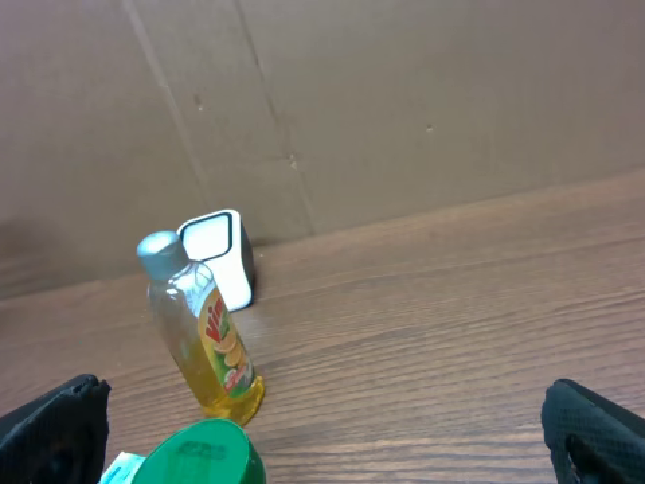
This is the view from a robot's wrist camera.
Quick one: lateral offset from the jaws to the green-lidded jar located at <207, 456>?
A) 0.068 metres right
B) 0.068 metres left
B)
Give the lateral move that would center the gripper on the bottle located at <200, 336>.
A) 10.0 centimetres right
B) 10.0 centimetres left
B)
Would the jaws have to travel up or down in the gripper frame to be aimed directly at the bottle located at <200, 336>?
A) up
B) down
B)
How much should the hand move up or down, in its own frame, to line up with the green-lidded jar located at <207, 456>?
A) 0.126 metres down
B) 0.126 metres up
A)
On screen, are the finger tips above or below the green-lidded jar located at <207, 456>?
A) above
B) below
A)
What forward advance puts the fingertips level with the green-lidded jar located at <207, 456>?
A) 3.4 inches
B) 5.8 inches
A)
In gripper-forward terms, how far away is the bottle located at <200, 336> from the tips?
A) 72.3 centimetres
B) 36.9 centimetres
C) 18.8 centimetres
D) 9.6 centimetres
C)
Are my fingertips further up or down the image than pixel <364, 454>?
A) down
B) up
B)
